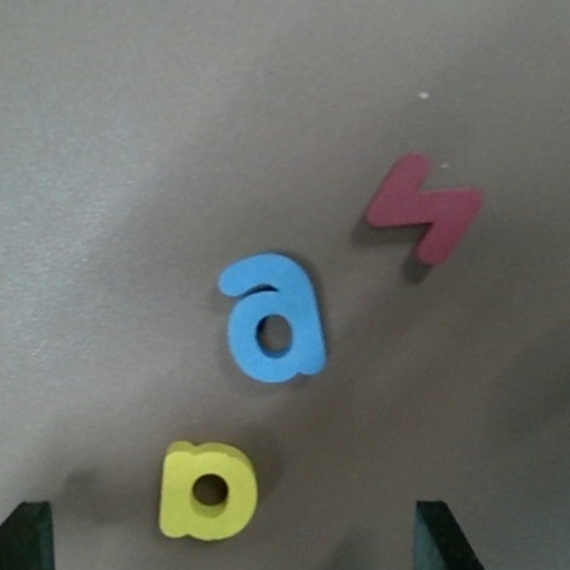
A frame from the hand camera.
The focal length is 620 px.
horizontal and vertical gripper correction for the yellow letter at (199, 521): 1 cm to the left, then 0 cm down
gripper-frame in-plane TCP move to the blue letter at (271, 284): 1 cm to the right, then 6 cm up
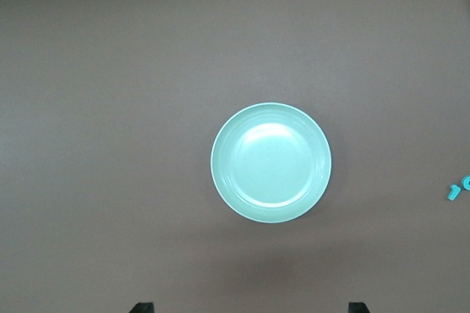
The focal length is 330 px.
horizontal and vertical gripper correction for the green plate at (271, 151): 1 cm to the right, then 8 cm up
